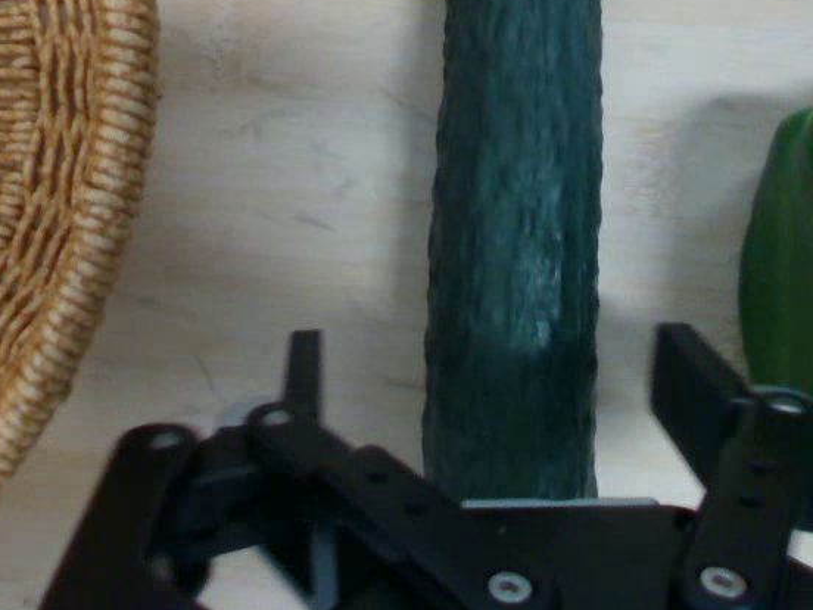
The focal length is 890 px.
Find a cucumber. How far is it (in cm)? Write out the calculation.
Pixel: (516, 187)
Edges: (434, 201), (600, 205)
Size in pixels = sqrt((600 - 434)^2 + (205 - 201)^2) = 166 px
Physical size: about 3.7 cm
Depth = focal length * physical size / size in pixels = 890 * 3.7 / 166 = 19.8 cm
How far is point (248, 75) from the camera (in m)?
0.23
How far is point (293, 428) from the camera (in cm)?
13.7
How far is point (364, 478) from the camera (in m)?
0.12
